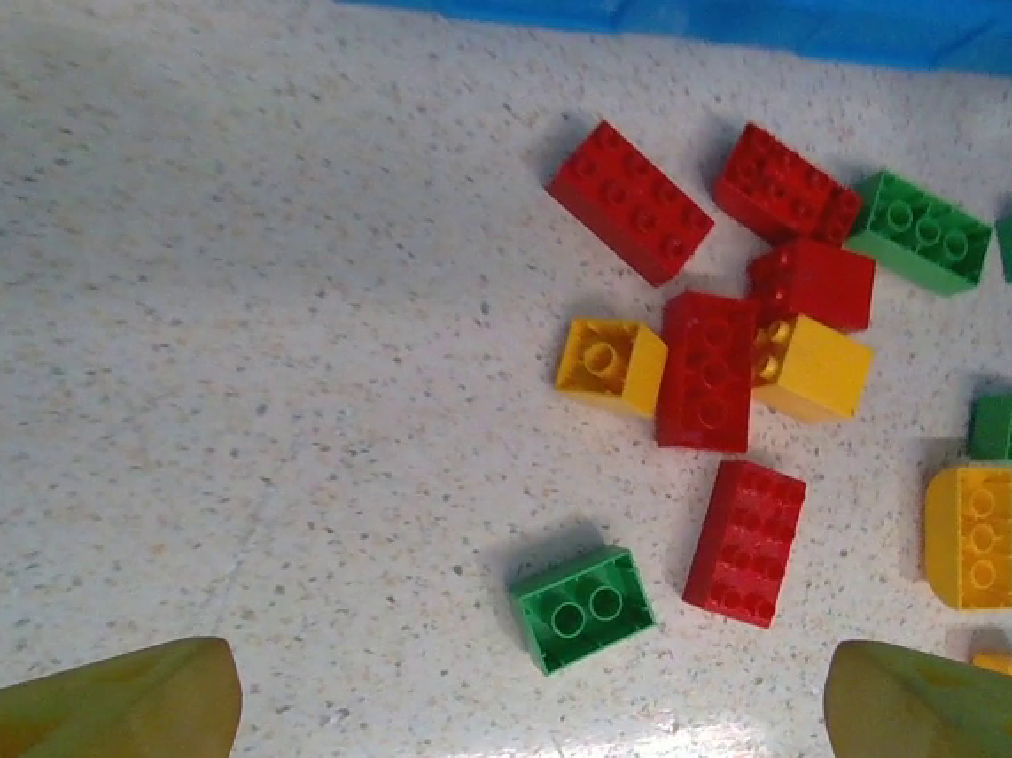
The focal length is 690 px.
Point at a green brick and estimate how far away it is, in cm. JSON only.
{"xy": [918, 234], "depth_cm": 31.8}
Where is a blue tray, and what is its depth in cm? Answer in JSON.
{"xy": [989, 36], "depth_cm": 28.7}
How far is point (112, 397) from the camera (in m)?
0.25
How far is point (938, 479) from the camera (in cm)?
31.6
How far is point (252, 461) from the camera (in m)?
0.26
